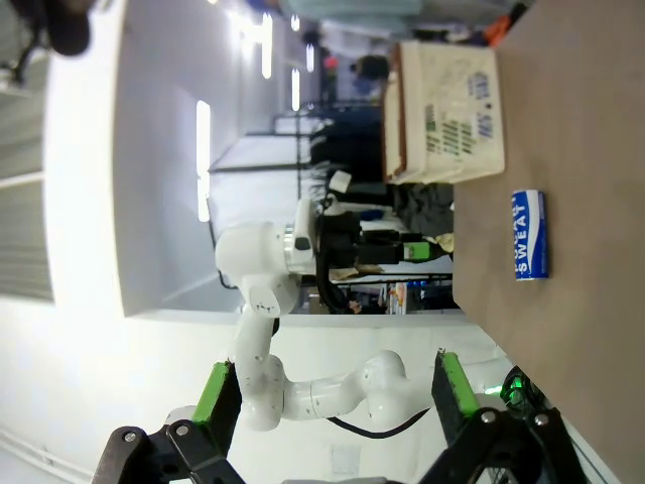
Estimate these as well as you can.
> Which one is more in the foreground, point column 317, row 430 or point column 453, row 158?
Point column 453, row 158
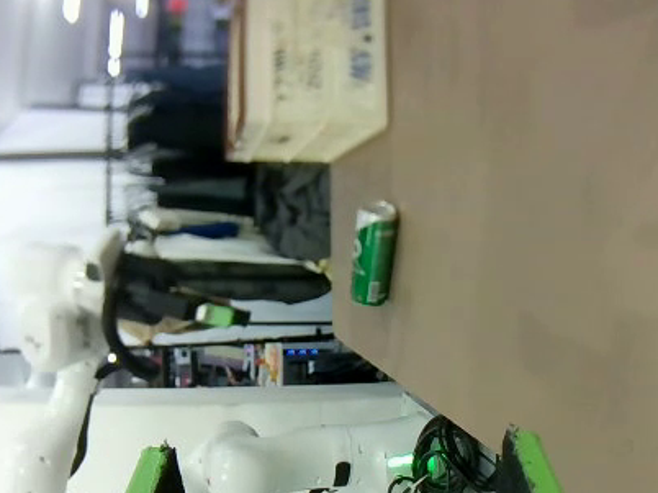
> Which one is more in the foreground, the basket near column 301, row 56 or point column 534, row 85?
Point column 534, row 85
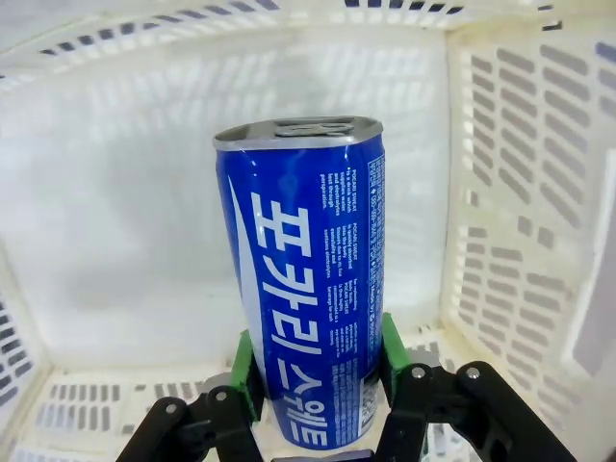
> Which one is more in the foreground, the blue can near column 308, row 289 or point column 396, row 93?
The blue can near column 308, row 289
